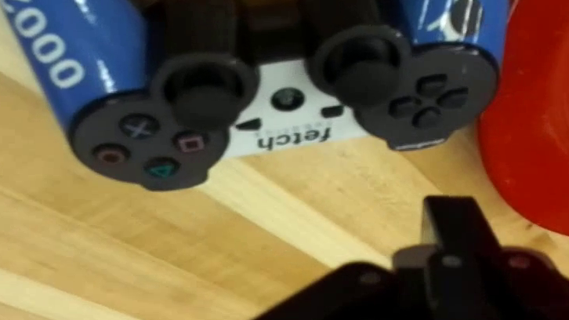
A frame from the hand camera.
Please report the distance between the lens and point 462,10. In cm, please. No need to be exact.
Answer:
16cm
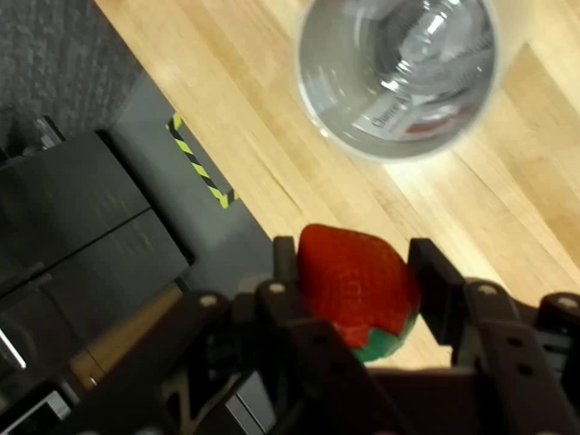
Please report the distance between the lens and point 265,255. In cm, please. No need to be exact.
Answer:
231cm
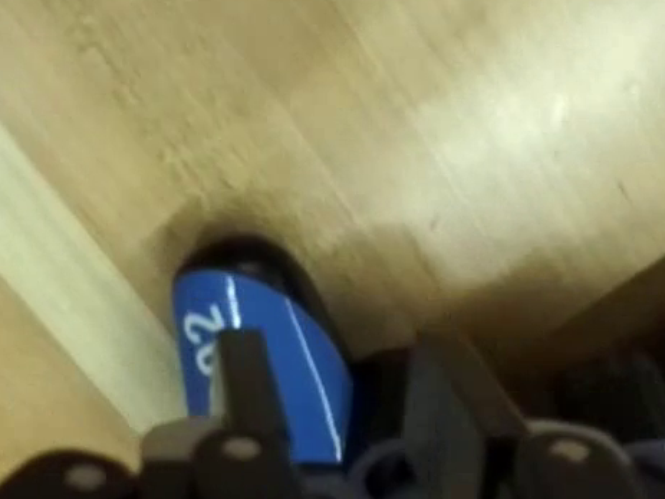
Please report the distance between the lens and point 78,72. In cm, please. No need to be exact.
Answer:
24cm
